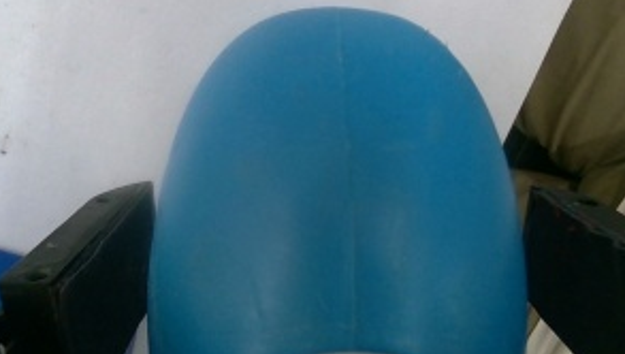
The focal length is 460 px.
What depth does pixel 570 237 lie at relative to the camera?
0.283 ft

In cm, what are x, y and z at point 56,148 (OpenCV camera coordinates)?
(-12.5, -1.4, 21.8)

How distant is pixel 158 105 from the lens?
215 millimetres

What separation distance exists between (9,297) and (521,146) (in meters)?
0.451

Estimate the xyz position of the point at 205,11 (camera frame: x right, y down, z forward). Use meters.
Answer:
(-0.048, -0.074, 0.204)

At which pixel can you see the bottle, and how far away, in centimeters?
(342, 220), 6.9 centimeters

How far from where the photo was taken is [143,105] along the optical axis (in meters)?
0.214

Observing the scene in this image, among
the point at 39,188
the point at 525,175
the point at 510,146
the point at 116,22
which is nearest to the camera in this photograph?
the point at 116,22

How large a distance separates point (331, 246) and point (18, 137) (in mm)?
210

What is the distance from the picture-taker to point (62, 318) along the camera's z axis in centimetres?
6.4

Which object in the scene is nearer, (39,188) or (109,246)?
(109,246)

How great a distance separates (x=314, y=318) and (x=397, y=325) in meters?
0.011

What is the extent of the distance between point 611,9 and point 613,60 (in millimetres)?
34

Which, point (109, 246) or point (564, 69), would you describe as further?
point (564, 69)

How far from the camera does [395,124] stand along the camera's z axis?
0.077m

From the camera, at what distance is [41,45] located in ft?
0.671

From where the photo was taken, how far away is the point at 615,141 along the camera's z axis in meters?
0.351

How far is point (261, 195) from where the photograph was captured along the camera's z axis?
0.235 feet
